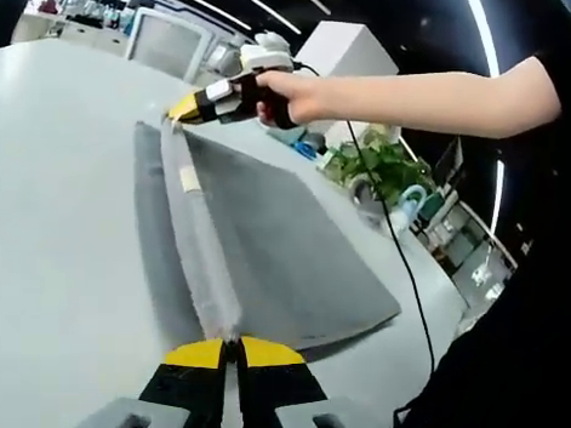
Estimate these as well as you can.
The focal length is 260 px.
<question>The grey towel near (278, 243) — depth?</question>
<answer>Approximately 0.286 meters</answer>
<question>what depth is pixel (215, 160) at</question>
<answer>Approximately 0.360 meters</answer>
<question>Can you see whether pixel (443, 235) or pixel (58, 327) is farther from the camera?</question>
<answer>Pixel (443, 235)</answer>
<question>Estimate depth: pixel (439, 78).</question>
<answer>Approximately 0.226 meters</answer>
<question>Next, the distance between pixel (41, 117) and the grey towel near (278, 243).</question>
<answer>Approximately 0.320 meters</answer>
<question>How far apart are pixel (233, 340) and pixel (215, 160) in real space, point to point?</question>
<answer>Approximately 0.296 meters</answer>
<question>From where this photo was taken, how far away is pixel (411, 309)?</question>
<answer>Approximately 0.435 meters</answer>
<question>Is pixel (233, 340) nearer than 0.08 meters to the camera or not? Reply YES or NO.</question>
<answer>NO</answer>
